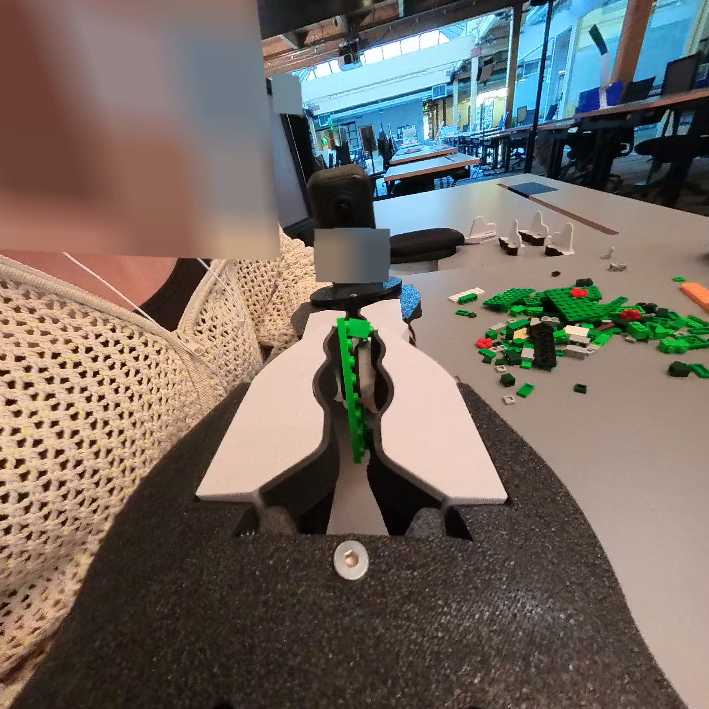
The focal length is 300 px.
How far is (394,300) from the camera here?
20.3cm

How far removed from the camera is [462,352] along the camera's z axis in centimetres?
32.3

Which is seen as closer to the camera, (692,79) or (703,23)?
(692,79)

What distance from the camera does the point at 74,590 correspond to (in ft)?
0.649

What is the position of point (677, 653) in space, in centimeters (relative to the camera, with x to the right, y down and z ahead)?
(13.7, 12.7, 12.6)

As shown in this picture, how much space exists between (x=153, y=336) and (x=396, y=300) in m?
0.192

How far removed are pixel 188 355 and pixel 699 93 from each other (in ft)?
10.975

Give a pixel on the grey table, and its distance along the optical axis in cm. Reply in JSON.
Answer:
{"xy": [575, 460], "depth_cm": 20.3}

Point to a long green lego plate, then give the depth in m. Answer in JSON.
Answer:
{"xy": [351, 387], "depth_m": 0.127}

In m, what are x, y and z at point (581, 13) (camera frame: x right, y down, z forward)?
(3.346, -5.037, 4.393)

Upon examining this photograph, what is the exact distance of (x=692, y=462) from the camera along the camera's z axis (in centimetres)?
18.8

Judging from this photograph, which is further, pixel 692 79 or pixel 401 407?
pixel 692 79

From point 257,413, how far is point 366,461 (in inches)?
6.68

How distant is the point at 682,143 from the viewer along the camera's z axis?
2.218 m

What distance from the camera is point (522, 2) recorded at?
4700 millimetres

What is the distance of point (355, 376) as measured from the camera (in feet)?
0.435

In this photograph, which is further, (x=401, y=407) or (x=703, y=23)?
(x=703, y=23)

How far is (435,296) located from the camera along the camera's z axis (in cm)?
44.4
